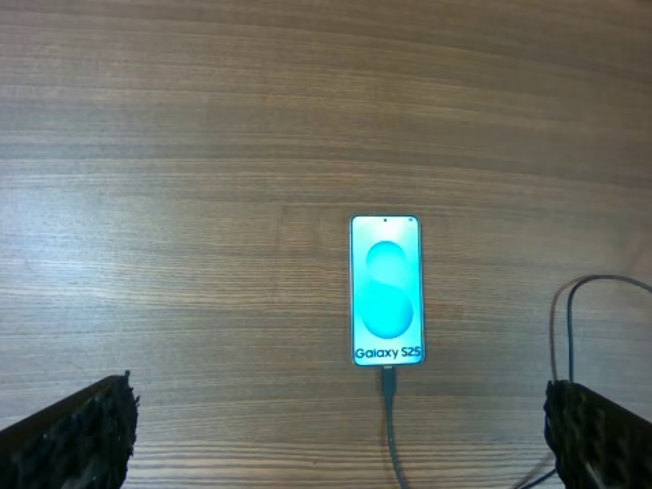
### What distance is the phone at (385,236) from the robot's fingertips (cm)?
34.6 cm

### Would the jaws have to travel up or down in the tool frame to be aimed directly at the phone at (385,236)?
down

